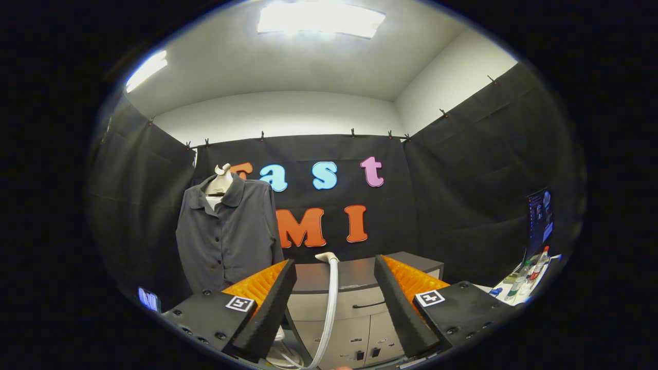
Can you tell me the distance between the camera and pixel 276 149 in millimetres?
1389

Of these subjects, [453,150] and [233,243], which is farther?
[453,150]

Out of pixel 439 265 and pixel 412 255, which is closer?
pixel 439 265

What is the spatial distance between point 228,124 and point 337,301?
8.300ft

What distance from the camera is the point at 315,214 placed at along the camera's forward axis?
1278 millimetres

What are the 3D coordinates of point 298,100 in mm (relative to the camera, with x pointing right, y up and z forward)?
(-539, 1578, 2169)

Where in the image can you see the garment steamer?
[327,256]

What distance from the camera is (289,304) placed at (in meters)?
0.40

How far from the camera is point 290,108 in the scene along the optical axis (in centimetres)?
209.9

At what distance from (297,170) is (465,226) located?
4.654 feet

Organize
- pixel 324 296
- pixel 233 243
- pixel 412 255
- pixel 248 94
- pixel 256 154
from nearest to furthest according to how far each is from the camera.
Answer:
1. pixel 324 296
2. pixel 233 243
3. pixel 412 255
4. pixel 256 154
5. pixel 248 94

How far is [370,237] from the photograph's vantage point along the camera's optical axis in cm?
131.4

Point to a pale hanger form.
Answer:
[221,180]

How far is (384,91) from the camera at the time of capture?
2.31m

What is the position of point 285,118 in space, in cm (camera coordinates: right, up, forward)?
(-67.2, 113.4, 202.5)

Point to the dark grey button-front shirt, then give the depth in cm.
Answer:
[226,236], 50.9 cm

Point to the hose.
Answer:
(329, 318)

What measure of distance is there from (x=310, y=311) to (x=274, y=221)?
39.2cm

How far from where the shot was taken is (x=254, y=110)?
1.98 m

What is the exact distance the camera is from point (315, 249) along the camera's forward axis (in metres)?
1.22

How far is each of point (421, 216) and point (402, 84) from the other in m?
2.42

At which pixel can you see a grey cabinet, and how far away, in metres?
[354, 303], 0.423 metres
